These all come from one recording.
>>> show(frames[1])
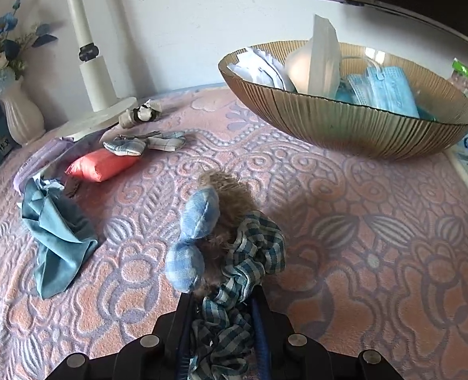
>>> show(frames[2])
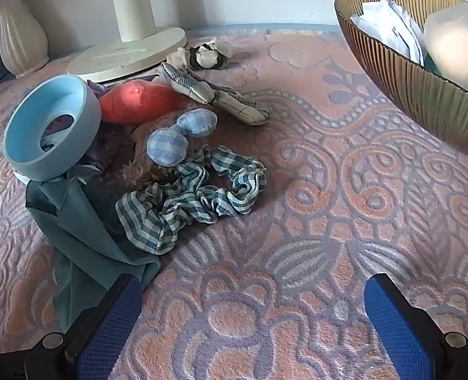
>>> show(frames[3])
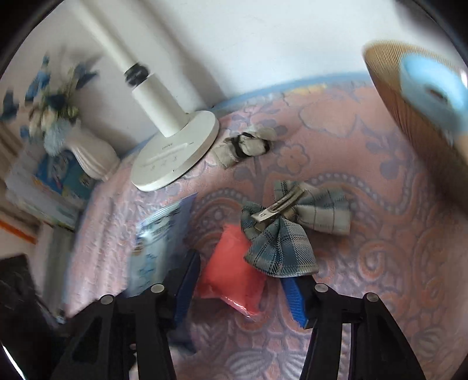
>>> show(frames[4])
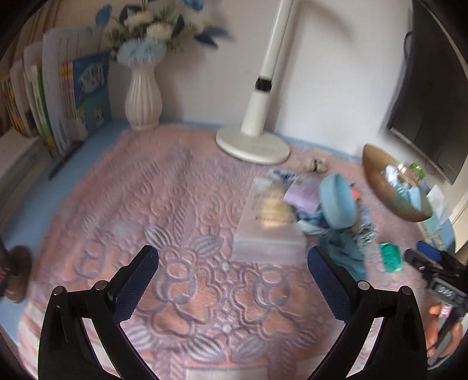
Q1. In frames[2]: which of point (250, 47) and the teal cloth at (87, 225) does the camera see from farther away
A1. point (250, 47)

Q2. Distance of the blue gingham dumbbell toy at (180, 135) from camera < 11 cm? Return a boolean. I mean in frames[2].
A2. False

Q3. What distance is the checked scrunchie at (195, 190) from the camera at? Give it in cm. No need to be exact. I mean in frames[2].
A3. 16

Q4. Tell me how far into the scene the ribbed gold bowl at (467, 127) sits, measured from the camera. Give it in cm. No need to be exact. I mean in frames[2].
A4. 11

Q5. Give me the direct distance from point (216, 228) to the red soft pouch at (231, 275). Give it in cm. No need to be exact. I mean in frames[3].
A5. 6

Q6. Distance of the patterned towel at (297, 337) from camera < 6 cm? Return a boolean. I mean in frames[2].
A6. False

